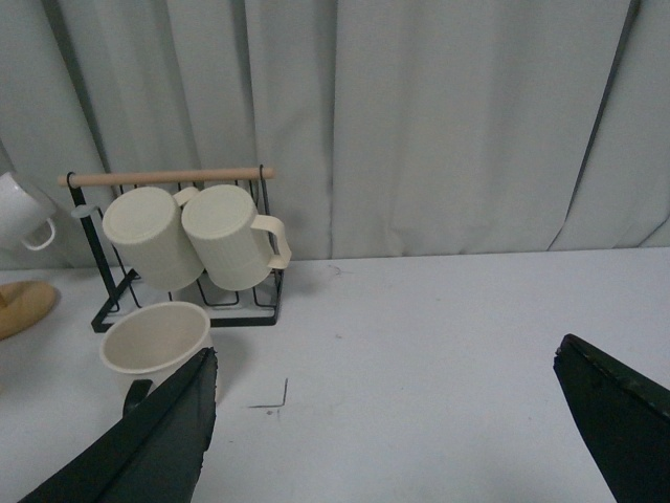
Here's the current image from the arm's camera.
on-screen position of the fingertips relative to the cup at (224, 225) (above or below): below
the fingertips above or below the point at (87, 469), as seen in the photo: above
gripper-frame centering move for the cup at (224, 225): 11.8 centimeters left, 10.9 centimeters down
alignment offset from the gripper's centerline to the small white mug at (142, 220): 20.0 centimeters left, 10.6 centimeters down
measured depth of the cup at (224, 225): 40.9 centimeters
